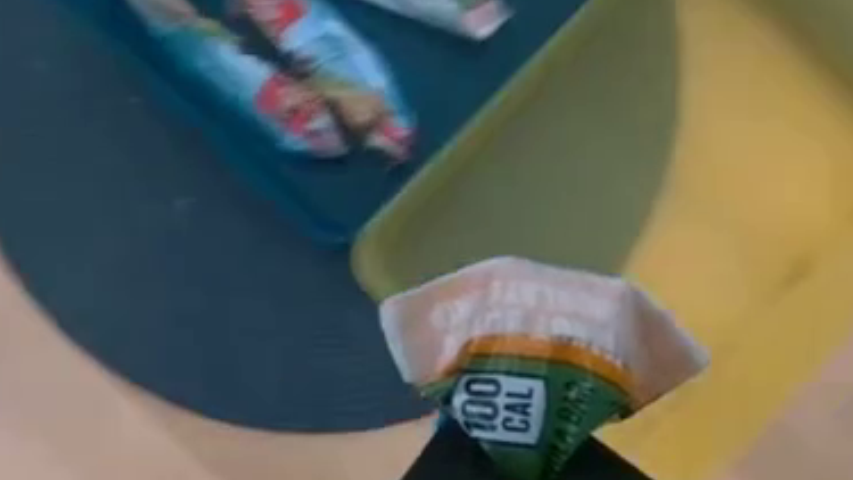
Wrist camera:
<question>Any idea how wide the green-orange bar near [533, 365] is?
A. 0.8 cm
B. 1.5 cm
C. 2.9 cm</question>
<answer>C</answer>
